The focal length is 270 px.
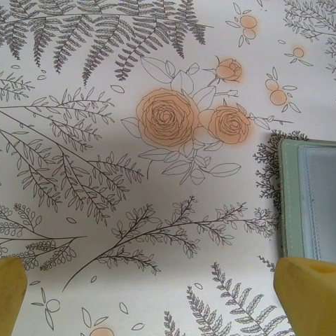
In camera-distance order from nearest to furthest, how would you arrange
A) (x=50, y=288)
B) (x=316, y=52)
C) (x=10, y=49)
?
1. (x=50, y=288)
2. (x=10, y=49)
3. (x=316, y=52)

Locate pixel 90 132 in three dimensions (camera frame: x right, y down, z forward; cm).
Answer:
(-4.6, -2.1, 16.1)

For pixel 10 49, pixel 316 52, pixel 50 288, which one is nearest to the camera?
pixel 50 288

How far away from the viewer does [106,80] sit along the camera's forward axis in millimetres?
170

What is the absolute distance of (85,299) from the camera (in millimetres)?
141

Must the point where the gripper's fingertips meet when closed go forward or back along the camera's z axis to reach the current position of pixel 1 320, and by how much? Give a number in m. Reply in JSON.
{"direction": "back", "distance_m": 0.020}

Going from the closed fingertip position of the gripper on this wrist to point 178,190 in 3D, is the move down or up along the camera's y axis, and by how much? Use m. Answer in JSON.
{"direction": "up", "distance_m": 0.021}

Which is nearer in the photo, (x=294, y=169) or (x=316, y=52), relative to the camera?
(x=294, y=169)

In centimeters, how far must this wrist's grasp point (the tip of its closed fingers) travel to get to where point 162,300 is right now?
6.7

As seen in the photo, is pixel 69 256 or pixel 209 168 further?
pixel 209 168

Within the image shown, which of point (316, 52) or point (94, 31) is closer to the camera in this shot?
point (94, 31)

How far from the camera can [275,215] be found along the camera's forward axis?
172 mm

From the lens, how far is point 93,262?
0.480 feet

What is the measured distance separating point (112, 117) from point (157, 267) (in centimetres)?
9.2

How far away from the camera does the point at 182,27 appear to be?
7.45 inches

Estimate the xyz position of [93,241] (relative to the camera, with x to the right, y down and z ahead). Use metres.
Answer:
(-0.041, 0.041, 0.148)

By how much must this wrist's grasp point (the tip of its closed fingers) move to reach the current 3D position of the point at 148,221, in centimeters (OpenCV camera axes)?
(-0.8, -0.4, 6.3)

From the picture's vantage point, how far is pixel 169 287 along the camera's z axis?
0.495ft

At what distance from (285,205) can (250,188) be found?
2.2cm

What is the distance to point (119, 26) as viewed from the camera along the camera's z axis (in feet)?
0.59

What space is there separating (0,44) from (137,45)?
85mm

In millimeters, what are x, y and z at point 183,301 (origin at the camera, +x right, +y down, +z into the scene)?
(9, 74, 151)

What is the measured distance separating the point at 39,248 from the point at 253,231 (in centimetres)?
12.3

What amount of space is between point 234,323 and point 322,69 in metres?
0.18

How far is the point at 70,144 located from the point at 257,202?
0.389 ft

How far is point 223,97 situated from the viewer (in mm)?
183

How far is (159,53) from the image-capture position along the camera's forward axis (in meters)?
0.18
